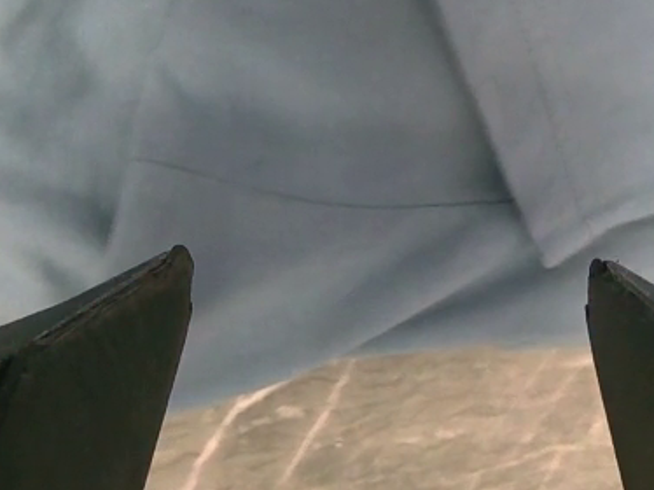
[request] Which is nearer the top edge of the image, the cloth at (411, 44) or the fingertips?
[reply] the cloth at (411, 44)
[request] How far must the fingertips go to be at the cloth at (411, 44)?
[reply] around 71 mm
